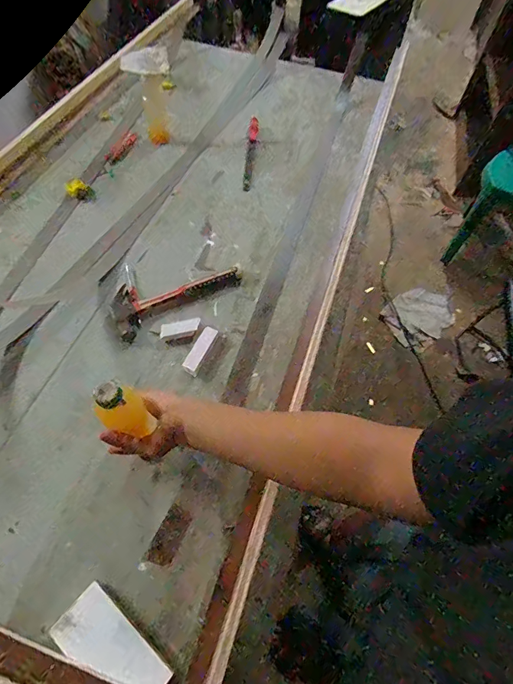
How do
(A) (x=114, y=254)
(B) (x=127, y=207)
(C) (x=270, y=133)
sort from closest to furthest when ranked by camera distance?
(A) (x=114, y=254), (B) (x=127, y=207), (C) (x=270, y=133)

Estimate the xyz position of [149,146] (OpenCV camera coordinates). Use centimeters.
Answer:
(-29.2, -53.2, 106.7)

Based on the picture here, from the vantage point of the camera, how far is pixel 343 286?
85.9 centimetres

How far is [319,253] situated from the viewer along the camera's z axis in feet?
2.944

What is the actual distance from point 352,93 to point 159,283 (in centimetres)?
106.4

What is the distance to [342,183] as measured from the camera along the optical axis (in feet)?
3.316

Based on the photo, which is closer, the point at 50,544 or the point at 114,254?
the point at 50,544

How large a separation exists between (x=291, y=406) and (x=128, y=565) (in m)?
0.313

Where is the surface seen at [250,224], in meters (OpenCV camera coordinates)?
(-0.015, -0.280, 0.937)

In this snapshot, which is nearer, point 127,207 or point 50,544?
point 50,544

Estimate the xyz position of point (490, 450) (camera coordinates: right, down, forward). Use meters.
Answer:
(0.224, 0.103, 0.377)

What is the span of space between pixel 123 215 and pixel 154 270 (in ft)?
0.630

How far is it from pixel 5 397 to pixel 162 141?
0.779 metres

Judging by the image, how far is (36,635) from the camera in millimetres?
482

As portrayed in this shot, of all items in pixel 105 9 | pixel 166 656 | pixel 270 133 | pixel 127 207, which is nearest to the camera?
pixel 166 656

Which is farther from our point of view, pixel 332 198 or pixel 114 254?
pixel 332 198

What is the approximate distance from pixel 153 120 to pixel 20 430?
0.861 metres

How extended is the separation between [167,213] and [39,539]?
27.93 inches

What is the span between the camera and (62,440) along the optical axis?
634mm

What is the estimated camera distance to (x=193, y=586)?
0.525 metres

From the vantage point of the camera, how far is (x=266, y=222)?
0.947 meters

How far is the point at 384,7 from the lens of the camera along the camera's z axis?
1.516 m

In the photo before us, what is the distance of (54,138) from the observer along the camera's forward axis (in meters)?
1.051
